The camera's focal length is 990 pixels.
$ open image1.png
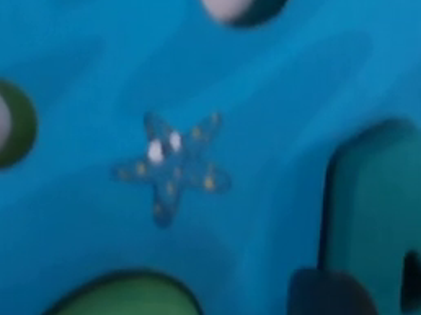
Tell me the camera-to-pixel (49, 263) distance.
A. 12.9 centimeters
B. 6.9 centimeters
A.
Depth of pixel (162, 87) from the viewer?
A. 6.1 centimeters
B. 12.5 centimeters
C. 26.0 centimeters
B.
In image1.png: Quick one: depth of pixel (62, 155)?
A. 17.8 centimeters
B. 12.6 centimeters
B.
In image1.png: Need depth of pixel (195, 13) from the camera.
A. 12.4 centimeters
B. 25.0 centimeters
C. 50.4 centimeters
A.
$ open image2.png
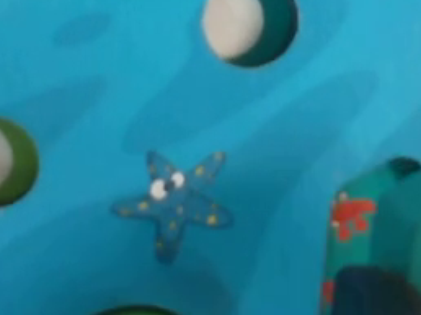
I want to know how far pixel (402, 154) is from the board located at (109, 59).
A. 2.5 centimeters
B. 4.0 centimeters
B.
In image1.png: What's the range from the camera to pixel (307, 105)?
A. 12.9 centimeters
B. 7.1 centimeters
A.
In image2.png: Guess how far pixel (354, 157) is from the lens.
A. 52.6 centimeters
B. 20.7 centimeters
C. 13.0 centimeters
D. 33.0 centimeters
C.
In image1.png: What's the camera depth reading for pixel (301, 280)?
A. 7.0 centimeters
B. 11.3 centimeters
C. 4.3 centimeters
B.
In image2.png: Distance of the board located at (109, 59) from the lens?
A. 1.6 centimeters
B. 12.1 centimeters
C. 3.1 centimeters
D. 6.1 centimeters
B.
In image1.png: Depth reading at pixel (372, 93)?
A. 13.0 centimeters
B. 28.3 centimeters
A.
